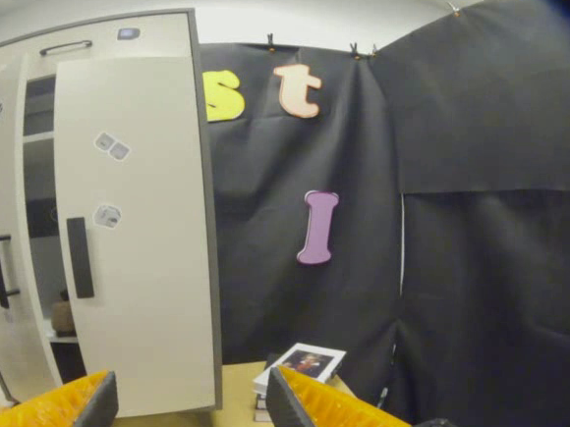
**Question:** Let me know the depth of the shoe at (62,315).
1: 30 in 2: 18 in
**Answer:** 2

**Question:** From where the camera sits, does pixel (221,411) lie nearer than pixel (242,154)?
1: Yes 2: No
**Answer:** 1

**Question:** Camera-to-pixel (116,268) range?
1: 9 in 2: 32 in 3: 17 in 4: 60 in
**Answer:** 3

**Question:** Next, the distance between the shoe at (62,315) and pixel (242,154).
1: 15 in 2: 10 in 3: 34 in 4: 22 in
**Answer:** 3

**Question:** How far away from the viewer does pixel (318,262) sit?
1: 46 in 2: 89 in 3: 23 in 4: 12 in
**Answer:** 1

**Question:** So how far is pixel (213,139) from pixel (221,411)?
1: 8 in 2: 39 in 3: 23 in 4: 13 in
**Answer:** 2

